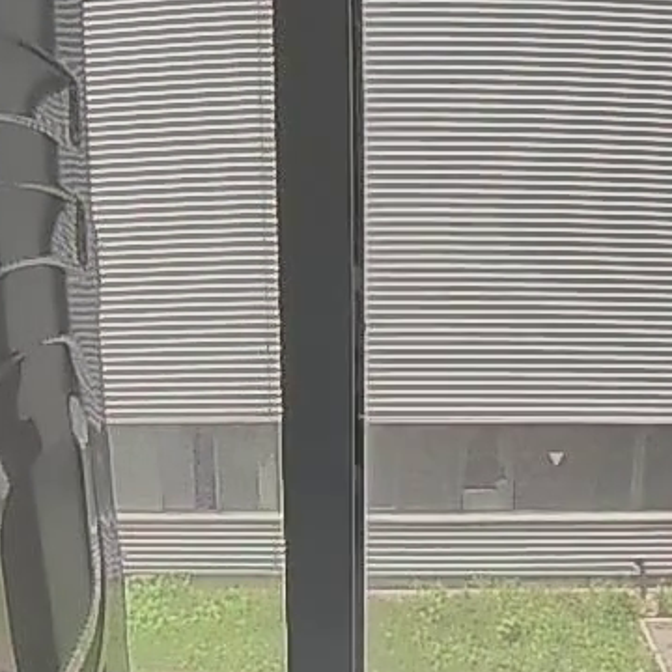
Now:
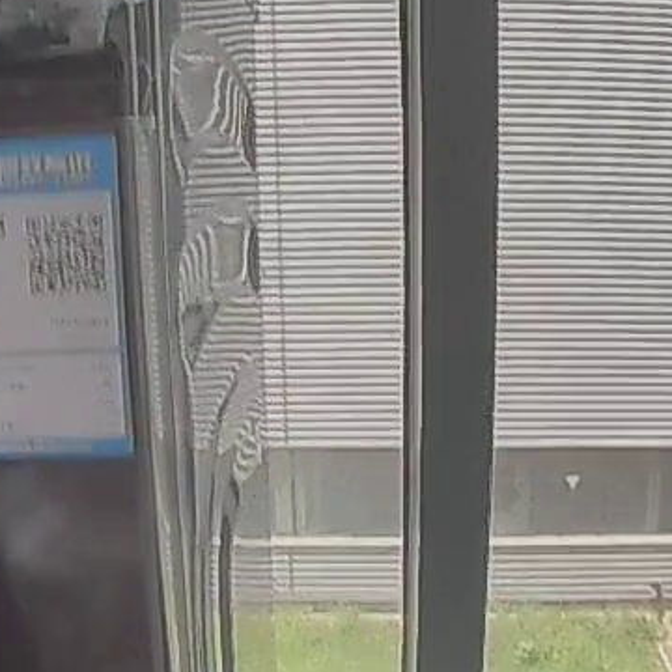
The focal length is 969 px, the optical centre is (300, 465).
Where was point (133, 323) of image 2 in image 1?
out of view
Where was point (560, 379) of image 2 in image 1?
[444, 351]
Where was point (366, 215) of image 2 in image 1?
[243, 187]
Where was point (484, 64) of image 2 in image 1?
[338, 33]
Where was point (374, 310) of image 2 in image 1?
[252, 282]
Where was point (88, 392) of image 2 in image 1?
out of view
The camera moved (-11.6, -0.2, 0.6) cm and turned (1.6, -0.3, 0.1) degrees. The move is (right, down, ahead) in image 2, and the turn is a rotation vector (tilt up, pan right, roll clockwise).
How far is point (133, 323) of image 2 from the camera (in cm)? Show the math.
Match in image 1: out of view, so can't triangulate
Depth ≈ 32.3 cm
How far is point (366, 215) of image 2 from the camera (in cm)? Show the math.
Match in image 1: (243, 187)
Lens distortion: small
Without the rotation = (243, 187) rotated by (-1.6, 0.3, -0.1) degrees = (248, 216)
Parallax in x = 248 - 366 = -118 px
Pixels from centre = 248 - 300 = -52 px
Depth = (focal length × move right - pixels from centre × move ahead) / parallax = (969 × (-11.6) - (-52) × 0.6) / (-118) = (-11240.4 - (-31.2)) / (-118) = -11209.2 / (-118) = 95.0 cm
